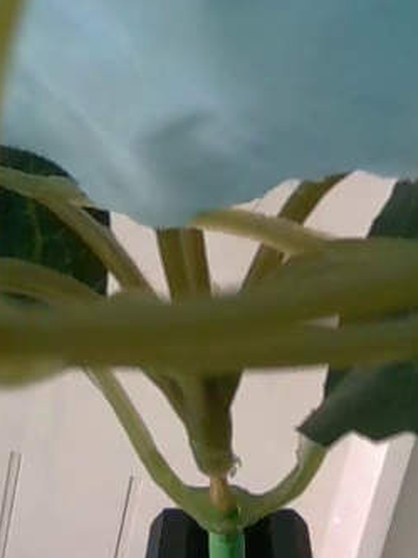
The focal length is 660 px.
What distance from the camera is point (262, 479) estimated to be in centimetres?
33.5

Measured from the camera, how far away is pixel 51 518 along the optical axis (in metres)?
0.35

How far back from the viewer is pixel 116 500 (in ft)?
1.13

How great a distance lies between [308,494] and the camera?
33.7 centimetres

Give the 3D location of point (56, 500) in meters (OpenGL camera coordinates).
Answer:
(-0.076, -0.109, -0.347)

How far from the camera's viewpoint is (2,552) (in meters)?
0.36

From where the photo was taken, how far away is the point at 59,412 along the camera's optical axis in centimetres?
33.1

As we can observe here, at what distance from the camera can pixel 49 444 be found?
1.105 ft

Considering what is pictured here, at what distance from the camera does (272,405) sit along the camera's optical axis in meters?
0.33

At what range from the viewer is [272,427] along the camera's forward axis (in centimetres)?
32.8
